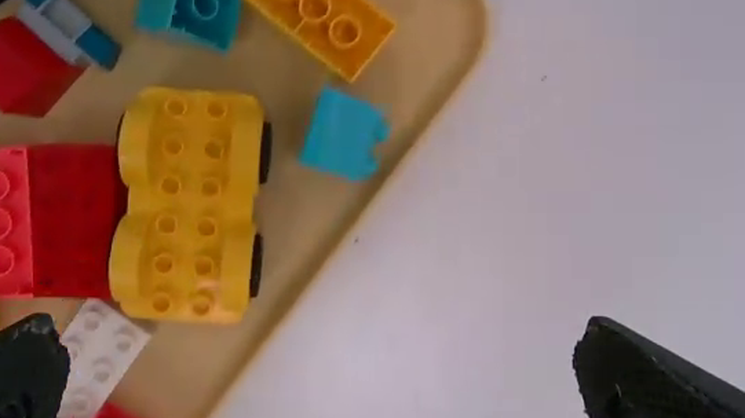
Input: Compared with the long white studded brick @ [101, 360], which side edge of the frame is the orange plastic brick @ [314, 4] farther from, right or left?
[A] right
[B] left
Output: [B]
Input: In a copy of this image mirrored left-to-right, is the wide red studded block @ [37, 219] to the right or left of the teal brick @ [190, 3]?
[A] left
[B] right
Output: [B]
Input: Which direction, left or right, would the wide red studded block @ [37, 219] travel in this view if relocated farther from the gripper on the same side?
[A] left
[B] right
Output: [A]
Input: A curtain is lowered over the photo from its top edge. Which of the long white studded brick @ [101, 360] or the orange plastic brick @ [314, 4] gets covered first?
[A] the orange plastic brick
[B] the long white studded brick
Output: [A]
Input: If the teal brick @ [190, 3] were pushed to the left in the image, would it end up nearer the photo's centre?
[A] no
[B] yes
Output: [A]
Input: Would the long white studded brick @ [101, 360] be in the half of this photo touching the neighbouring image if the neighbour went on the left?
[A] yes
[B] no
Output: [A]
